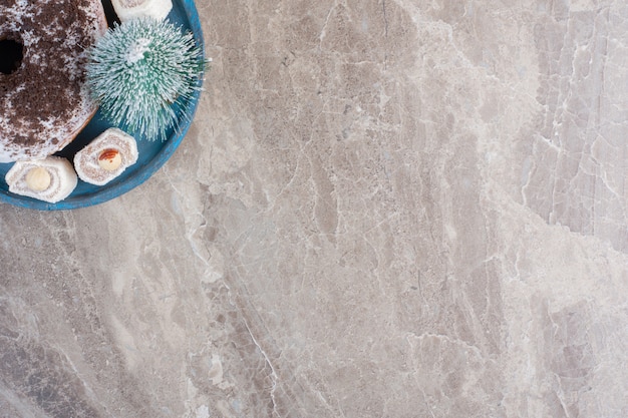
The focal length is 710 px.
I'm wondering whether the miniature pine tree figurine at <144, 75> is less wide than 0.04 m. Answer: no
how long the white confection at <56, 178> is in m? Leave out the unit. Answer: 0.035
